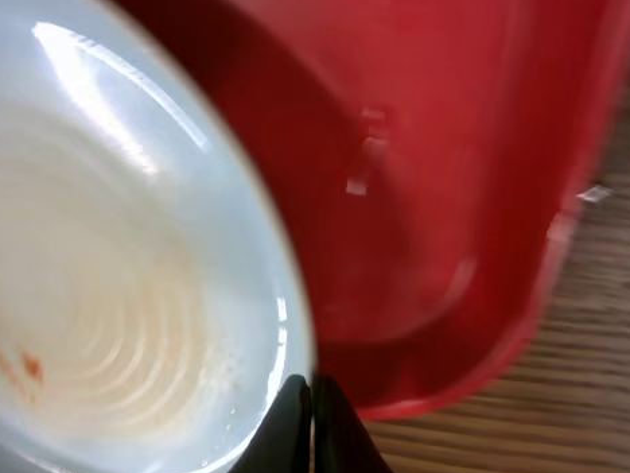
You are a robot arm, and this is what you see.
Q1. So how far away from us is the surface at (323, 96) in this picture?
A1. 3.9 in.

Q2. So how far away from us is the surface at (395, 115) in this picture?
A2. 3.8 in.

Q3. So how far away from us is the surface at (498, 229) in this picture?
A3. 4.0 in.

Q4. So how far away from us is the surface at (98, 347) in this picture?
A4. 5.4 in.

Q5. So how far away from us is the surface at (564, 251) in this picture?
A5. 4.0 in.

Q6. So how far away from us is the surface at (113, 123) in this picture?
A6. 4.3 in.

